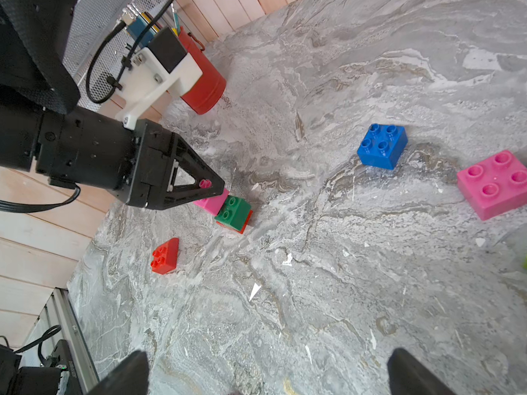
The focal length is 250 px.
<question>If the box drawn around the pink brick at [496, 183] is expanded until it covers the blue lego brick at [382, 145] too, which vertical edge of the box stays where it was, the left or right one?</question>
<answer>right</answer>
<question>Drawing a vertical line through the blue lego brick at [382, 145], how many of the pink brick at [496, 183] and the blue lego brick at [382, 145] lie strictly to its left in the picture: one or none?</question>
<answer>none</answer>
